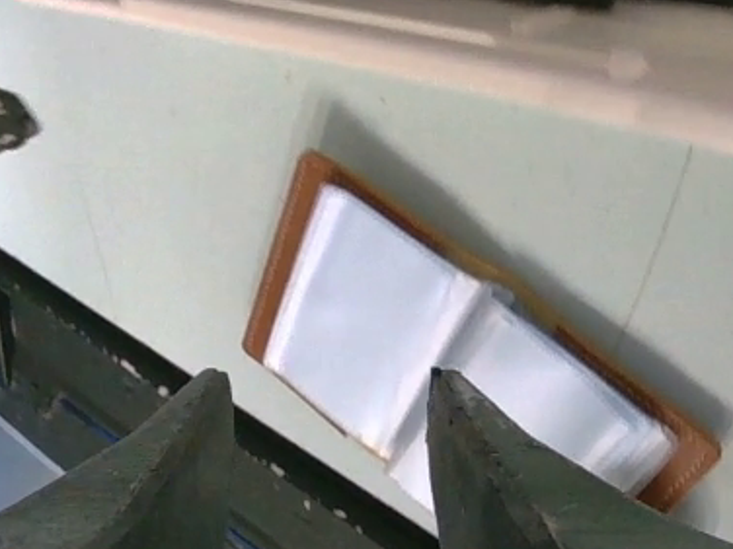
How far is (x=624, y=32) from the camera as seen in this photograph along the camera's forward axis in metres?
0.202

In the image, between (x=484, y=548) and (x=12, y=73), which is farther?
(x=12, y=73)

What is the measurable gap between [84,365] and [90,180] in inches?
4.59

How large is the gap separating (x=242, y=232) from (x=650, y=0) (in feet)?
0.600

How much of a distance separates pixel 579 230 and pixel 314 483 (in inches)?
7.13

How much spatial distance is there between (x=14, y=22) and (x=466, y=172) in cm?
24.1

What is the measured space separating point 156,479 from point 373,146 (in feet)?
0.655

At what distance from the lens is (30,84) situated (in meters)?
0.388

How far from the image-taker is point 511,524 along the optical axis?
81mm

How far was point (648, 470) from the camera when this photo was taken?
0.811ft

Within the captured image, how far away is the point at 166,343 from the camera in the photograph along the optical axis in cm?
39.7

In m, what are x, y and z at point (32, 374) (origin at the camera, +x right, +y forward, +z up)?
(-0.200, 0.492, -0.060)

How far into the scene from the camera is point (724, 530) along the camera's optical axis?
25.0 cm

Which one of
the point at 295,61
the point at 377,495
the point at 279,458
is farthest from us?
the point at 279,458

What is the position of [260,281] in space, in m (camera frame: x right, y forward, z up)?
(-0.042, 0.327, -0.003)

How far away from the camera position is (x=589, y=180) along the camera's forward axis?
0.236 m

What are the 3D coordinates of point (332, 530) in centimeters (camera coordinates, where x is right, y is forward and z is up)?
(-1.5, 36.6, -11.3)

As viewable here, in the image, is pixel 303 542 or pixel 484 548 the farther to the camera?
pixel 303 542

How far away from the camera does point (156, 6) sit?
0.738 ft

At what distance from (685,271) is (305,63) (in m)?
0.139

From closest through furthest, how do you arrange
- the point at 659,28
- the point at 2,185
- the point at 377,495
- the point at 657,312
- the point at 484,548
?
1. the point at 484,548
2. the point at 659,28
3. the point at 657,312
4. the point at 377,495
5. the point at 2,185

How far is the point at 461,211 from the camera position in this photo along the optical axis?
0.875 feet

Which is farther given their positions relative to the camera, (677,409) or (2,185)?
(2,185)
